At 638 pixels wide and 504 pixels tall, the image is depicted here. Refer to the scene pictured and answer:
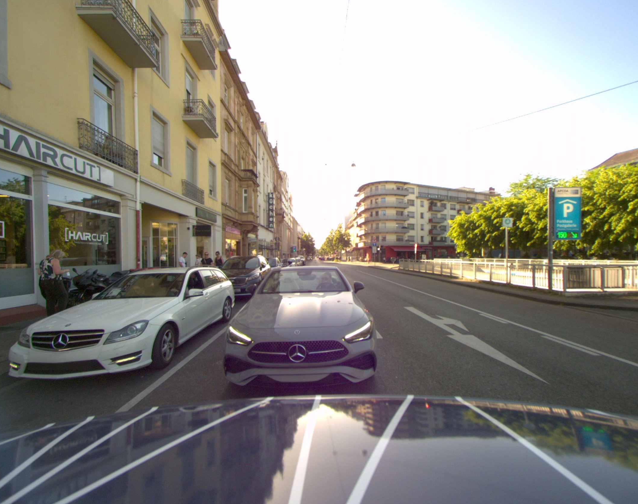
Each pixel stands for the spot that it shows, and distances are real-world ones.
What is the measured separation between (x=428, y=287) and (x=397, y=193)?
163 ft

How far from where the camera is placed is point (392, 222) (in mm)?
61305

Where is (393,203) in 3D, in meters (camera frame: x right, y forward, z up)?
(16.38, 60.15, 10.56)

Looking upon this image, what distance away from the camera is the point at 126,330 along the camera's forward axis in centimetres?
359

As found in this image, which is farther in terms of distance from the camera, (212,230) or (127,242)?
(212,230)

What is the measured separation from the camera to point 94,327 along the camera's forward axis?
3596mm

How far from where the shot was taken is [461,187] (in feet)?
255

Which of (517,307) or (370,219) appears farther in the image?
(370,219)

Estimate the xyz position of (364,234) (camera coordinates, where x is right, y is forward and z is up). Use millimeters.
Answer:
(10850, 65711, 4264)

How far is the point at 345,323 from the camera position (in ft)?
10.7

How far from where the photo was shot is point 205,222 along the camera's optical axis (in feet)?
54.0

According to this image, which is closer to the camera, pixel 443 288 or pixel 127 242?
pixel 127 242

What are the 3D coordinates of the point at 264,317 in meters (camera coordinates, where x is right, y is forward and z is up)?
(-0.71, 3.52, -0.86)

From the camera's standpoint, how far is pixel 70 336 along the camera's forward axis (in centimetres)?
337

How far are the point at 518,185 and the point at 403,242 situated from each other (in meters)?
23.1

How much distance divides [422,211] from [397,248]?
42.0ft

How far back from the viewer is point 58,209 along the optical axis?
7.35 metres

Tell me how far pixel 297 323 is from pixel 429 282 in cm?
1536

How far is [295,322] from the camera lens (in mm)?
3230

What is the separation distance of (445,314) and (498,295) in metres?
5.64

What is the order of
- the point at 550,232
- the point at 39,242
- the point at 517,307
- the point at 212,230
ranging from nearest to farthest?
the point at 39,242 < the point at 517,307 < the point at 550,232 < the point at 212,230

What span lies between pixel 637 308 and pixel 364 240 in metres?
56.0

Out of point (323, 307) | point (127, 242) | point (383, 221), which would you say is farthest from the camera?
point (383, 221)
